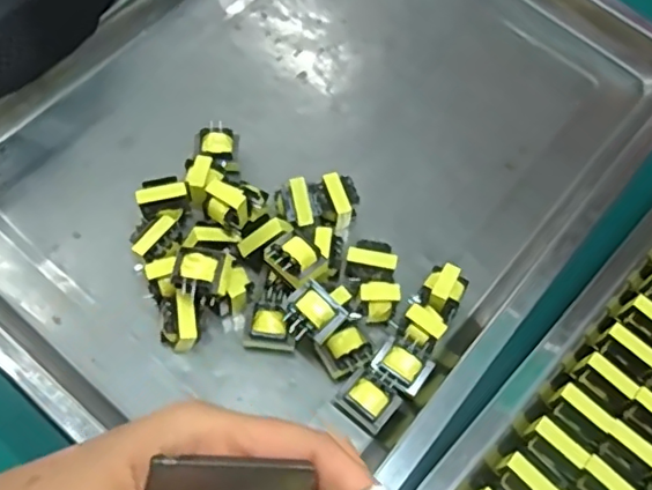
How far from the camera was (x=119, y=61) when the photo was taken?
1.247ft

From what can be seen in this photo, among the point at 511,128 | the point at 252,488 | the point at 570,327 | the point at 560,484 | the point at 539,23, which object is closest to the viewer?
the point at 252,488

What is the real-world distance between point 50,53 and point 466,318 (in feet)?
0.838

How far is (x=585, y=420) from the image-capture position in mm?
285

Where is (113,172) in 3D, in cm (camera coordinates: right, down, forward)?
(-11.5, -3.9, 35.2)

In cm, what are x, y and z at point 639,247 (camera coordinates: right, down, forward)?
(16.0, 0.1, 33.2)

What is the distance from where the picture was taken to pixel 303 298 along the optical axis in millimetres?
289

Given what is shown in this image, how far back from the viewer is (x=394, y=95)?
15.50 inches

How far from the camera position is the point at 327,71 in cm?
39.5

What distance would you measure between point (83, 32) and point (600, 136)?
11.73 inches

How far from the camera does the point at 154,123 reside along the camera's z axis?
364 mm

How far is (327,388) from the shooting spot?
11.95 inches

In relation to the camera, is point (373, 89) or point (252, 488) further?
point (373, 89)

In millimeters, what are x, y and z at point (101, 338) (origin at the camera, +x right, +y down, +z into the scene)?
(-107, 44, 310)

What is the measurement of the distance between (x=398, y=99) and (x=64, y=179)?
0.196 metres

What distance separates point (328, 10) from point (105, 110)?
155mm

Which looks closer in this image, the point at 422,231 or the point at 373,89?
the point at 422,231

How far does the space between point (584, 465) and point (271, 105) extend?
0.816 ft

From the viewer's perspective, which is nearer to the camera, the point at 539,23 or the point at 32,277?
the point at 32,277

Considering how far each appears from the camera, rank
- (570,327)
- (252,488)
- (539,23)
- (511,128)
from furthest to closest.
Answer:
(539,23)
(511,128)
(570,327)
(252,488)

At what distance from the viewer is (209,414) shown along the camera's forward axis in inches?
8.16

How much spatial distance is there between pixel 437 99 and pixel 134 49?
0.183 m

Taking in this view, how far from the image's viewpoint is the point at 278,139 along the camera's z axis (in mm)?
370
